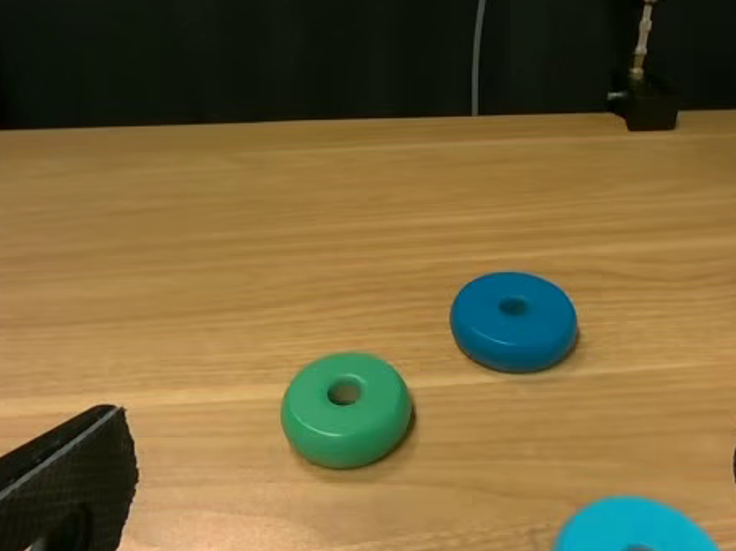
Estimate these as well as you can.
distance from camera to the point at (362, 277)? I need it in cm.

Depth: 39.6 centimetres.

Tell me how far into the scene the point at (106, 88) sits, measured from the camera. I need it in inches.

I'd say 26.1 inches.

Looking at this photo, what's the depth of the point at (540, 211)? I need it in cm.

Maybe 45.2 centimetres.

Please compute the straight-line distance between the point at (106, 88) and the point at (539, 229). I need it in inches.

Close to 18.9 inches.

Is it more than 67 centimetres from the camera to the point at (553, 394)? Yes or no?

no

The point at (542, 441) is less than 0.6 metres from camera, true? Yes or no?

yes

